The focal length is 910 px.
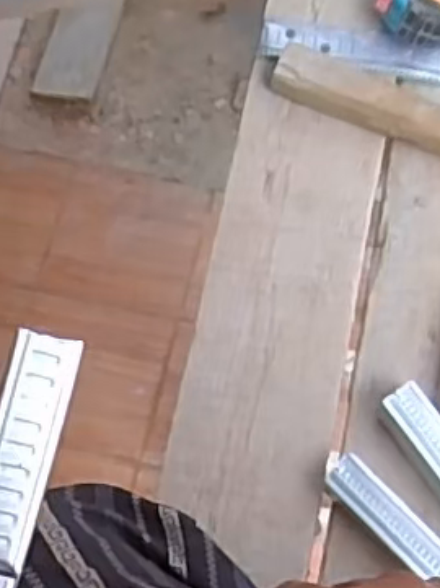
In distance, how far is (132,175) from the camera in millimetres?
2500

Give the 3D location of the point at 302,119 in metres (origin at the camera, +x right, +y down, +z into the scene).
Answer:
(0.065, -0.136, 0.739)

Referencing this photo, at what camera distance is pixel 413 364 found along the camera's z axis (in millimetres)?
652

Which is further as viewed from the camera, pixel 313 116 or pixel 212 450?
pixel 313 116

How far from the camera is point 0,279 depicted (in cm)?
241.4

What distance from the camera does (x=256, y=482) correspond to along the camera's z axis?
62.4 cm

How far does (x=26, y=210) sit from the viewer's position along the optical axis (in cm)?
246.7

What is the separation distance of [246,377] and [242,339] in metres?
0.029

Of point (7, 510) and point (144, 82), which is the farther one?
point (144, 82)

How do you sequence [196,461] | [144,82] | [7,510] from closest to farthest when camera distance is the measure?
1. [7,510]
2. [196,461]
3. [144,82]

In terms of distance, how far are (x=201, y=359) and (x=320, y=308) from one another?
0.095 meters

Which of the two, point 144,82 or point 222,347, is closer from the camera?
point 222,347

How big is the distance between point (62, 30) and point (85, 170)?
1.338 feet

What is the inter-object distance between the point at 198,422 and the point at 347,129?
26.4 cm

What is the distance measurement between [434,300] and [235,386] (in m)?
0.161

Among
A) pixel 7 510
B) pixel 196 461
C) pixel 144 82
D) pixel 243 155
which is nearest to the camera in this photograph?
pixel 7 510

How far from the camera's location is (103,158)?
98.63 inches

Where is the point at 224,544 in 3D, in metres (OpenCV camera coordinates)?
(0.003, 0.169, 0.604)

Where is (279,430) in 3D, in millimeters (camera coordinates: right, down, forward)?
(42, 97, 639)

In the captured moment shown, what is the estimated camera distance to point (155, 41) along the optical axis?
2646 millimetres

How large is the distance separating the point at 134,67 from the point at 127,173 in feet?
1.157

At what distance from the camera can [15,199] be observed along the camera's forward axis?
2471mm

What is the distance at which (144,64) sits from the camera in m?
2.670
